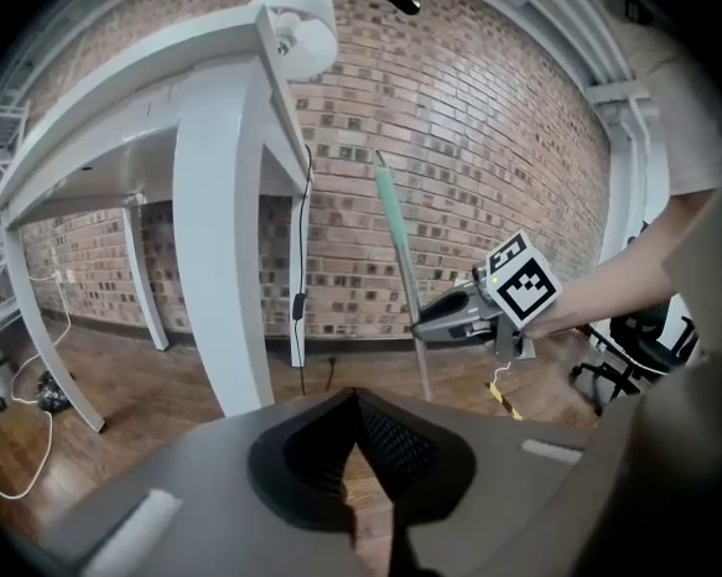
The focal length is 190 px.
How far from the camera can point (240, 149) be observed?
93 millimetres

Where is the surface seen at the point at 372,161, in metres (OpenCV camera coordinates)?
(0.045, -0.474, 0.626)

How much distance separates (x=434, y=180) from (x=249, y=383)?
870 mm

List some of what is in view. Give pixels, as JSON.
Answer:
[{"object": "handle", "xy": [408, 274]}]

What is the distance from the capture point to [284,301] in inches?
29.26

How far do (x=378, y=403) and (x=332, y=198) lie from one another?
69.2cm

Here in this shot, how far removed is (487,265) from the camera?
212mm

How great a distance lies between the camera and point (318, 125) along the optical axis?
1.779 ft

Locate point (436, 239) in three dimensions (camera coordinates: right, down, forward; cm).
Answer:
(33.3, -21.7, 78.6)

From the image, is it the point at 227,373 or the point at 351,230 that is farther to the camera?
the point at 351,230

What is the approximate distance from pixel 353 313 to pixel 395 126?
792 mm

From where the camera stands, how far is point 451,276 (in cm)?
87.0

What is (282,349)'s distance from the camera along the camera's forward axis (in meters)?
0.811

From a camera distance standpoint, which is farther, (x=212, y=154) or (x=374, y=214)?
(x=374, y=214)

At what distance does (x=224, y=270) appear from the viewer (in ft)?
0.367

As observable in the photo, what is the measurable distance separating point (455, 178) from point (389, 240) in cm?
41.0

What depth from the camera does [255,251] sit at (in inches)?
5.70

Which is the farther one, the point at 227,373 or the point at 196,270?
the point at 227,373
